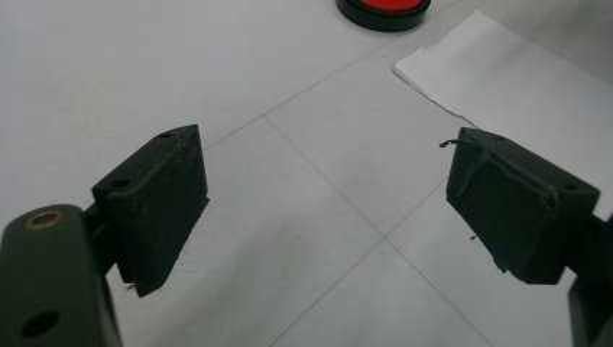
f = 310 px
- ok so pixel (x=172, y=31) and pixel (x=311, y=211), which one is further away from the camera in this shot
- pixel (x=172, y=31)
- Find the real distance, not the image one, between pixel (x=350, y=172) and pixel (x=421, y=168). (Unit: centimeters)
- 3.9cm
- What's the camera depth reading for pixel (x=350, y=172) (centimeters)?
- 16.2cm
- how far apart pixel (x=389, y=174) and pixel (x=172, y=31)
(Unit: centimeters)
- 16.8cm
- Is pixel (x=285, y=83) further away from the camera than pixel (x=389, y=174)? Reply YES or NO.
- YES
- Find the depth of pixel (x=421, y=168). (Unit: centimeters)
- 16.7cm
